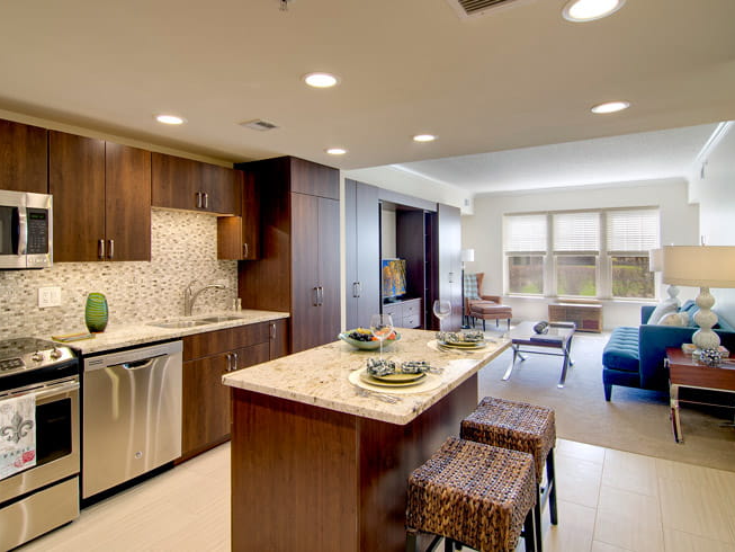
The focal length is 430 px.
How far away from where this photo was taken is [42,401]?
2182 millimetres

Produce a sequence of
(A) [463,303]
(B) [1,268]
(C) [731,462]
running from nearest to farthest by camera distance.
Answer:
(B) [1,268] < (C) [731,462] < (A) [463,303]

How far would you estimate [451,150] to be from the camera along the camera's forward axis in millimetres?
3593

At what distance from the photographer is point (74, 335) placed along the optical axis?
2.70 m

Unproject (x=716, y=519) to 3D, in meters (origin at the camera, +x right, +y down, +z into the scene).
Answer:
(1.86, 1.30, 2.27)

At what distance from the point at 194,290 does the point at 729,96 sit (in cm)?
395

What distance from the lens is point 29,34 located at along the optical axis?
5.61 ft

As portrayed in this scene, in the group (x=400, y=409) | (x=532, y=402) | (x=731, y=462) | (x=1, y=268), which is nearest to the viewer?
(x=400, y=409)

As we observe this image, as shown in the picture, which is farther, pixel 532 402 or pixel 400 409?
pixel 532 402

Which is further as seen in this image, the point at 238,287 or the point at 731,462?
the point at 238,287

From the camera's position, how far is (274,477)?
175 cm

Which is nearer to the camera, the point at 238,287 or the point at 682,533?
the point at 682,533

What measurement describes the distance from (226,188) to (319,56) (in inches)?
79.3

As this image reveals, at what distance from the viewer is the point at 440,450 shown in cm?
183

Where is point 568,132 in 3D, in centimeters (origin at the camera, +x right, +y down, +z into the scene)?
(146, -104, 309)

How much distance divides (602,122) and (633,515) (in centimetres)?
241

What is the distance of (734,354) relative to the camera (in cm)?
338

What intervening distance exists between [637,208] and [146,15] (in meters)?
8.20

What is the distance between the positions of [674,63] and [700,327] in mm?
2358

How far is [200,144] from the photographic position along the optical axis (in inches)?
134

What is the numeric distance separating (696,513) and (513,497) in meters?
1.65

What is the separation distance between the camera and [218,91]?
91.0 inches

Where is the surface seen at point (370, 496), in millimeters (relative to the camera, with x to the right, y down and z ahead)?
(13, 831, 1609)
